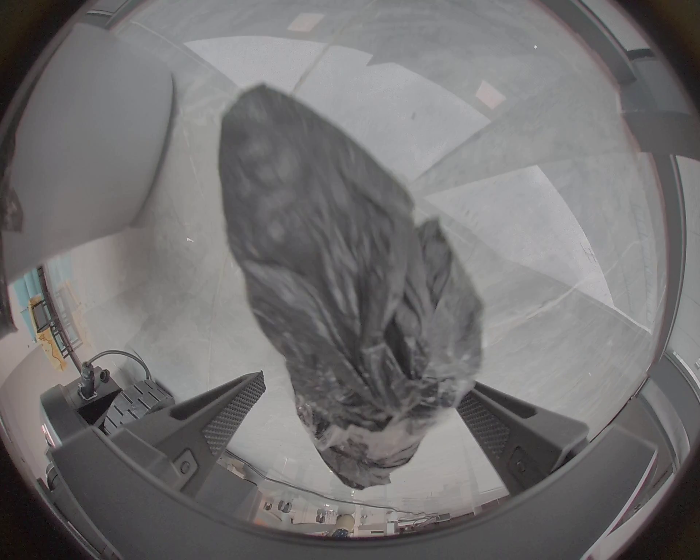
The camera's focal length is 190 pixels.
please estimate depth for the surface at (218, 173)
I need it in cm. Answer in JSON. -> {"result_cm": 10.0}
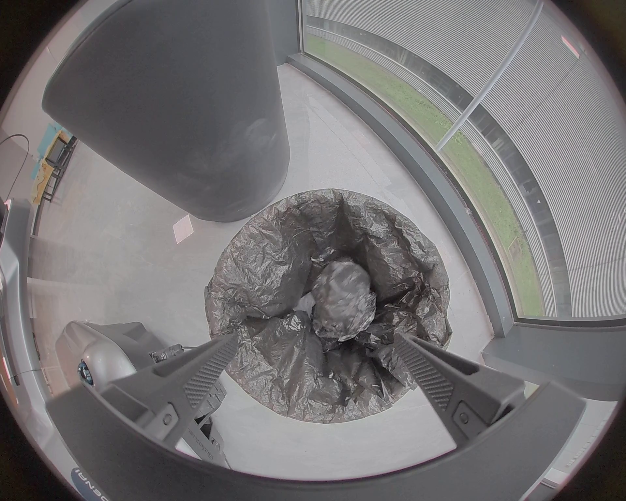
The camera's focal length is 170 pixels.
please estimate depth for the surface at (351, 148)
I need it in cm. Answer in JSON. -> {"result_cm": 43.9}
